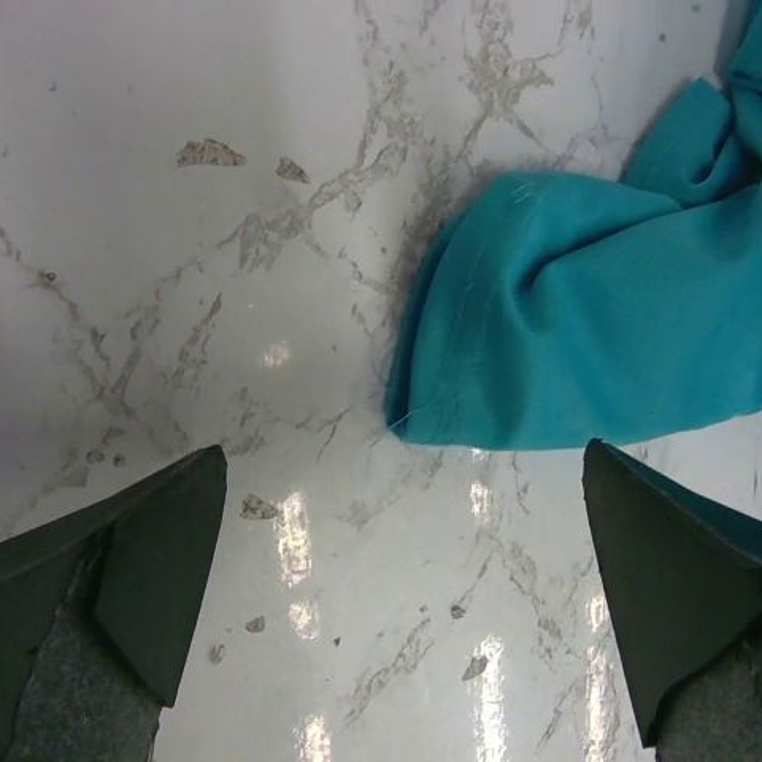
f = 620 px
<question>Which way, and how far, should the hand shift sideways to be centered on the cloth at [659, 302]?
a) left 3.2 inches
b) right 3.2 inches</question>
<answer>b</answer>
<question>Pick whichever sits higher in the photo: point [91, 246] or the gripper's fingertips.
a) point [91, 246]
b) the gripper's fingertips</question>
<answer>a</answer>
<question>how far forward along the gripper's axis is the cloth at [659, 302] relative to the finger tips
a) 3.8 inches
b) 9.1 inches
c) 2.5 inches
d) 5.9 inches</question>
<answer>c</answer>
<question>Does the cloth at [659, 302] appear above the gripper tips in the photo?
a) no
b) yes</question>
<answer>b</answer>
